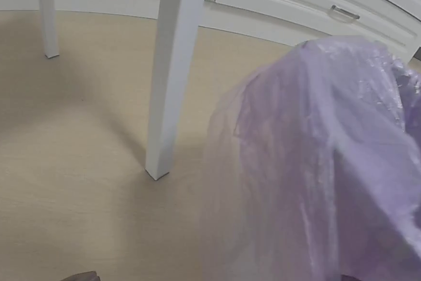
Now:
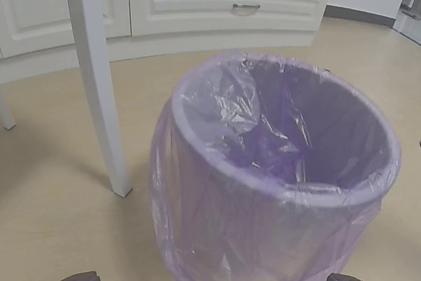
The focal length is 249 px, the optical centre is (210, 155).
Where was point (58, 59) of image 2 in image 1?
[126, 2]
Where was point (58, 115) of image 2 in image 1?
[108, 60]
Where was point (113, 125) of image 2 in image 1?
[178, 85]
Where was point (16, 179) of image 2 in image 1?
[36, 115]
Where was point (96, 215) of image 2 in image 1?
[114, 190]
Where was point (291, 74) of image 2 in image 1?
out of view
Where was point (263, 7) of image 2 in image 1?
[361, 19]
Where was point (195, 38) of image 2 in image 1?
[281, 28]
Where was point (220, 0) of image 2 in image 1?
out of view
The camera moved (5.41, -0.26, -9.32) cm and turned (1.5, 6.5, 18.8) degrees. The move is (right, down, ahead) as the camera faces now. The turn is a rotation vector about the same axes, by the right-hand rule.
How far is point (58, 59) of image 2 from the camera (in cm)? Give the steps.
In image 1: (126, 2)
Lens distortion: too large to triangulate
Estimated depth ≈ 67.5 cm
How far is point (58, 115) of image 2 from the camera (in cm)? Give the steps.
In image 1: (108, 60)
Lens distortion: too large to triangulate
Estimated depth ≈ 55.2 cm
